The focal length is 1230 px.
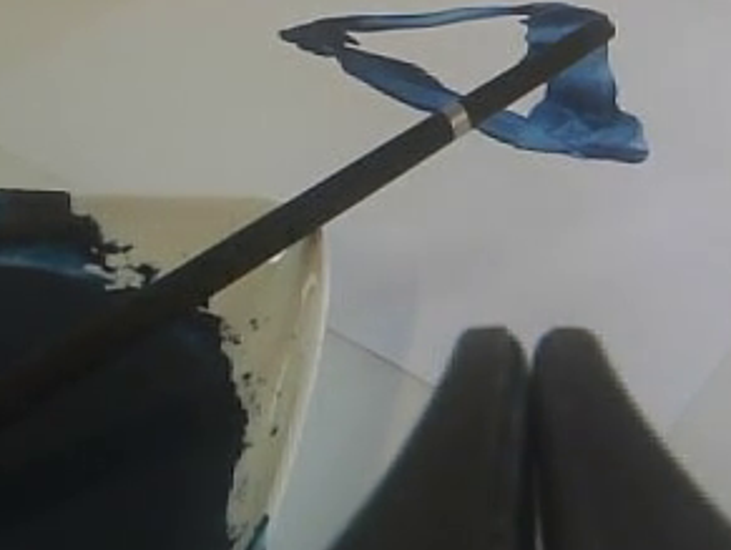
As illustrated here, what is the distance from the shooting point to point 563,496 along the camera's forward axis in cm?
9.0

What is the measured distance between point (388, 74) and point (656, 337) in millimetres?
161

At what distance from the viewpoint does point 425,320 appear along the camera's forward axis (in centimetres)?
35.9

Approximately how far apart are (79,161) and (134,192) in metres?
0.03

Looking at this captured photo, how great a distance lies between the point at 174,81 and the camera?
18.55 inches

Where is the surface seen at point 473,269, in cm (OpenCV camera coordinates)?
(3.2, -0.1, 36.9)

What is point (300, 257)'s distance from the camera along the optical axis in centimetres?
34.6

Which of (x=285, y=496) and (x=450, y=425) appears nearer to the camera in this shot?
(x=450, y=425)

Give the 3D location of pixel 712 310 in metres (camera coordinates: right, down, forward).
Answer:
(0.096, 0.010, 0.341)

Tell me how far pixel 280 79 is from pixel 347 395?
0.16m

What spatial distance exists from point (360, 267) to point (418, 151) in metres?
0.04

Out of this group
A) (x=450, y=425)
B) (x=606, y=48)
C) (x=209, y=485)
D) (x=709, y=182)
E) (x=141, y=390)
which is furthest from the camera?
(x=606, y=48)

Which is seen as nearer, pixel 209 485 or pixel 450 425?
pixel 450 425

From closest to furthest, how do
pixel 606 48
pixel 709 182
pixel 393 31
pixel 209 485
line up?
pixel 209 485 < pixel 709 182 < pixel 606 48 < pixel 393 31

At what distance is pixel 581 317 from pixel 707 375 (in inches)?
1.56

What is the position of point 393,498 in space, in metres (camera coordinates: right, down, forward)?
(0.002, 0.015, 0.090)

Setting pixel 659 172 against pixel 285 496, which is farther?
pixel 659 172

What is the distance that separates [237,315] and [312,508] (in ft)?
0.20

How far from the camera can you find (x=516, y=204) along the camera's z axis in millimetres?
387

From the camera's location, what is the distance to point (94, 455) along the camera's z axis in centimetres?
33.7

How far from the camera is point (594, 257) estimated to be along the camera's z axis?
0.36 metres

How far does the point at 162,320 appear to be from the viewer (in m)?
0.34

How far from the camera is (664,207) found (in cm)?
37.4
